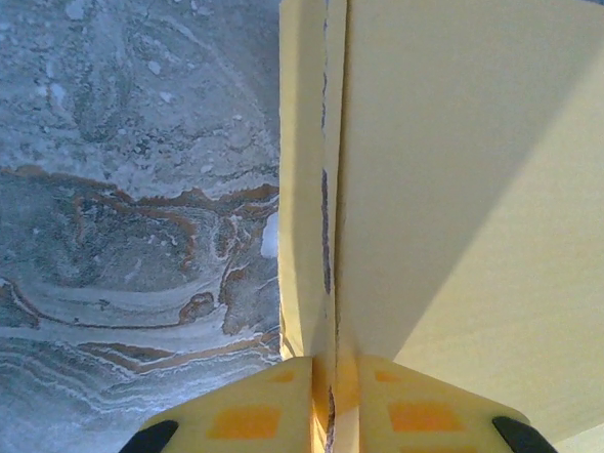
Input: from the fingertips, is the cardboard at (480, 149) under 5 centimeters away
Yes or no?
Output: No.
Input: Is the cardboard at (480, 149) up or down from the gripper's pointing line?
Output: Up.
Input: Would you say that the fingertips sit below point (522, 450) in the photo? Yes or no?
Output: No.
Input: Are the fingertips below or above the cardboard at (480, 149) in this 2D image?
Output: Below.
